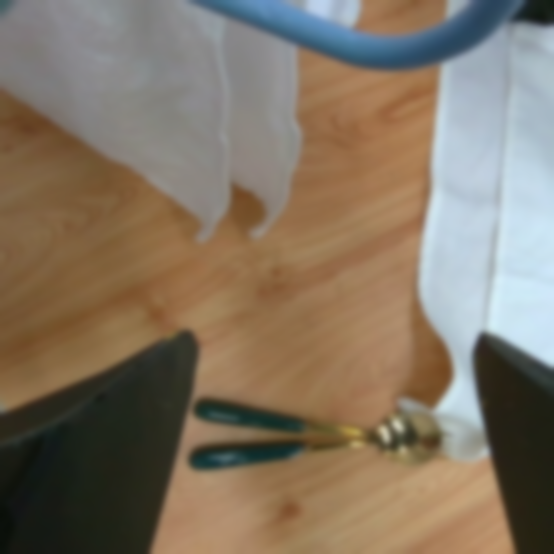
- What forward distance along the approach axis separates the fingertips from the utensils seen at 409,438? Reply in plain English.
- Something like 2.9 in.
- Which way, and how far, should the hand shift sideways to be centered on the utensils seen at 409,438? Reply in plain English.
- Looks like 2.2 in right.
